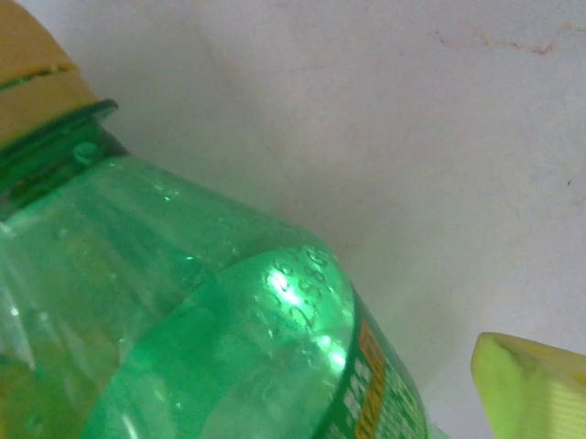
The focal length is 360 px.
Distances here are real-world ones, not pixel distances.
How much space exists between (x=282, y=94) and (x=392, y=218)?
0.151 feet

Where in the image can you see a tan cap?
[27,45]

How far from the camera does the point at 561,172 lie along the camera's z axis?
0.11 m

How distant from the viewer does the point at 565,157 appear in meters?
0.11

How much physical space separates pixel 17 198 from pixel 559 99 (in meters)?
0.13

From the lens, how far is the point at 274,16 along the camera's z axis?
0.08m

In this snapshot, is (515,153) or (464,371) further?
(464,371)

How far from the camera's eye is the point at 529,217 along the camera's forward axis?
114 millimetres

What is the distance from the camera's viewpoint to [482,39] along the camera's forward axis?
91mm

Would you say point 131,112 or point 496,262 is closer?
point 131,112

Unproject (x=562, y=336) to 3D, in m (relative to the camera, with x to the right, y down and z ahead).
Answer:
(0.105, 0.045, 0.138)

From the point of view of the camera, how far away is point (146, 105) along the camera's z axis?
79 millimetres

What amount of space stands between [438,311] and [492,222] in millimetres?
33

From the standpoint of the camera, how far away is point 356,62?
0.282 feet

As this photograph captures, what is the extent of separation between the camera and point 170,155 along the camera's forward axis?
0.273 ft

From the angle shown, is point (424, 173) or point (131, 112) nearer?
point (131, 112)

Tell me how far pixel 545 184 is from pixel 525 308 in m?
0.05

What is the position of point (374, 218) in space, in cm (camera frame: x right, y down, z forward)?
(2.4, 0.0, 10.1)
